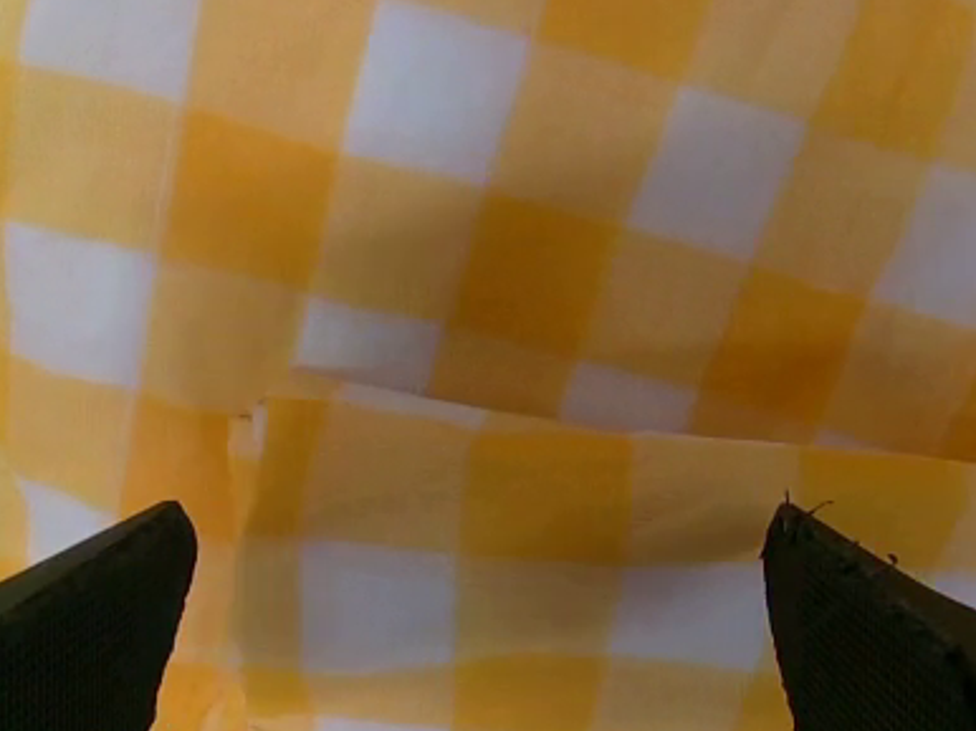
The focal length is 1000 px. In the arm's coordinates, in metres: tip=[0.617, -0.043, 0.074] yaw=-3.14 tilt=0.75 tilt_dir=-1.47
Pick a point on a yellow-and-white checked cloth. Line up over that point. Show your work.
Yellow-and-white checked cloth: at (749, 145)
Spot straight below the gripper: (501, 463)
Offset right in the image ≈ 0.043 m
Offset up in the image ≈ 0.060 m
Image right, in the arm's axes = (cos(yaw), sin(yaw)) = (cos(-3.14), sin(-3.14)) = (-1.000, -0.002)
Image up, in the arm's axes = (-sin(yaw), cos(yaw)) = (0.002, -1.000)
Move = offset right × image right + offset up × image up = 0.043 × (-1.000, -0.002) + 0.060 × (0.002, -1.000) = (-0.043, -0.060) m
Goal = tip + move = (0.617, -0.043) + (-0.043, -0.060) = (0.574, -0.103) m
Length of the move = √((-0.043)² + (-0.060)²) = 0.074 m
Lined up before the move (within 0.02 m)? 0.074 ≥ 0.02, so no
